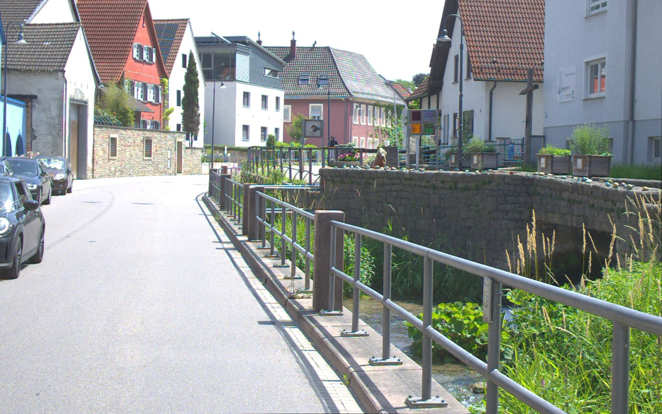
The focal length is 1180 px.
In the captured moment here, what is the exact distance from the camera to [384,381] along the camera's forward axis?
28.7 ft

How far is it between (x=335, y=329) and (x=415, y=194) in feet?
33.8

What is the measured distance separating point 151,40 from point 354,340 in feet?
228

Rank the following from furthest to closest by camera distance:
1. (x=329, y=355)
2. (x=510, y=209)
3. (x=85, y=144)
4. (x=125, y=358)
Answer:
(x=85, y=144), (x=510, y=209), (x=329, y=355), (x=125, y=358)

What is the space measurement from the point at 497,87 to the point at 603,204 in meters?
33.8

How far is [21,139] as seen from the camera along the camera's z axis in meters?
54.8

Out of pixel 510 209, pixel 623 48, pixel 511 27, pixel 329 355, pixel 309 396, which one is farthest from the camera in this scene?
pixel 511 27

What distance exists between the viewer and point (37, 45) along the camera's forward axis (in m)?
60.4

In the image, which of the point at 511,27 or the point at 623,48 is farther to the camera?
the point at 511,27

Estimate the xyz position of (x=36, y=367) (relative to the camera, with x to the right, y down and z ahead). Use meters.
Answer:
(-2.33, 1.31, 9.44)

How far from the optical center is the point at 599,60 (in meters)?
38.7

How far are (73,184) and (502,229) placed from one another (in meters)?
28.7

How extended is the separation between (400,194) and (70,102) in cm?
3990

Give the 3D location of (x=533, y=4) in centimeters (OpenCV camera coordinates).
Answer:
(914, -882, 5284)

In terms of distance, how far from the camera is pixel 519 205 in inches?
767

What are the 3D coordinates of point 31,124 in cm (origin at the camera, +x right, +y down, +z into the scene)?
(-1436, -378, 5701)

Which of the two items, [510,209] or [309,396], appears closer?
[309,396]

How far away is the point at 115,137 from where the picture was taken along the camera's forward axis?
6630cm

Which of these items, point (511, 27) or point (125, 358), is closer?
point (125, 358)

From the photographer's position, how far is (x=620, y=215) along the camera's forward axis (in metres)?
16.1

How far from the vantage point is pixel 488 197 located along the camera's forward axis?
65.7ft

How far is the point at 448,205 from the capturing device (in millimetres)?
20937

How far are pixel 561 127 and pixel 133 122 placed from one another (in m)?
34.7
